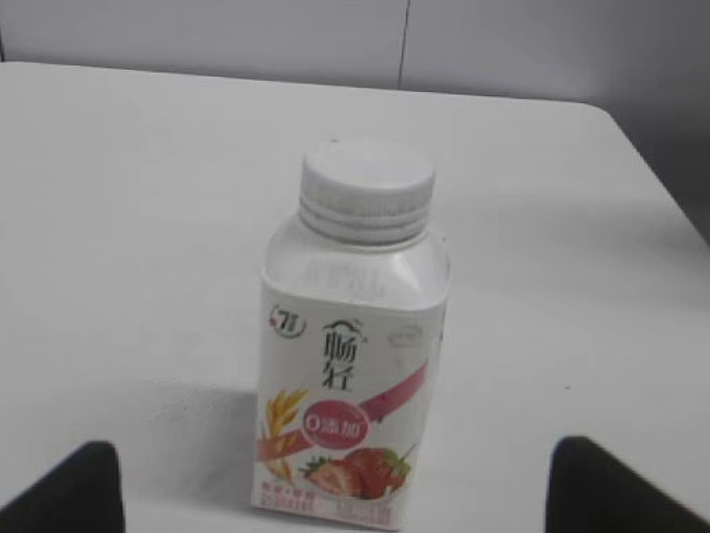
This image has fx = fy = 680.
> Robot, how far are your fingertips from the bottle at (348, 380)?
0.09m
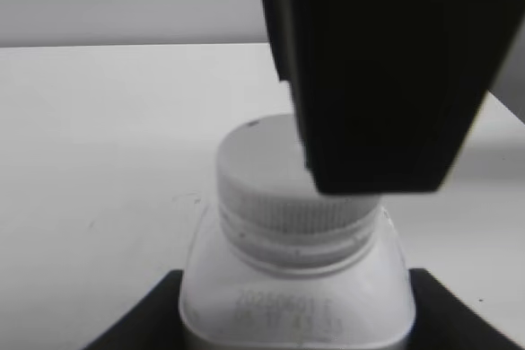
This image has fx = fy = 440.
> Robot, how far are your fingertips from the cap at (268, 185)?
0.04m
